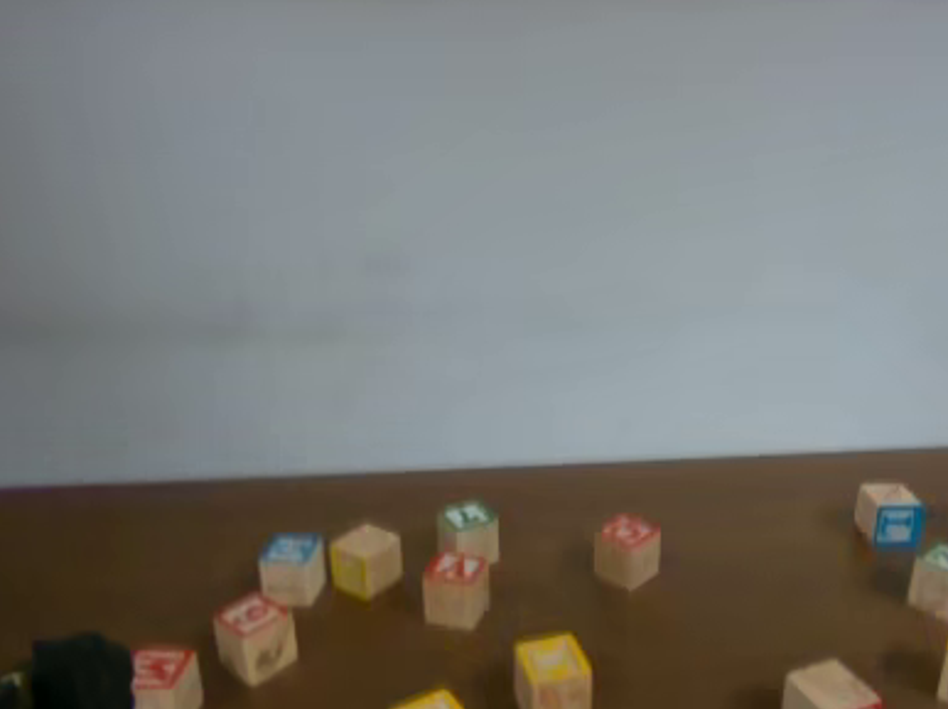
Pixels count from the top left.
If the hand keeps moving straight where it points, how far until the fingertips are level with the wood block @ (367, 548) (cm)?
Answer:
31.9
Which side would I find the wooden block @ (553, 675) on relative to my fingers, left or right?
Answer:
right
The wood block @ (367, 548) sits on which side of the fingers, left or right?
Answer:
left
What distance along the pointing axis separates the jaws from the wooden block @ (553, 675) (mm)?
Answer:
205
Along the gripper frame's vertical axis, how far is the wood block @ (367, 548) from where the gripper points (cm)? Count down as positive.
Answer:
22.8
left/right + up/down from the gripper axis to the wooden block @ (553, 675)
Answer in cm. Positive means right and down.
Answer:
[1.3, 21.4]
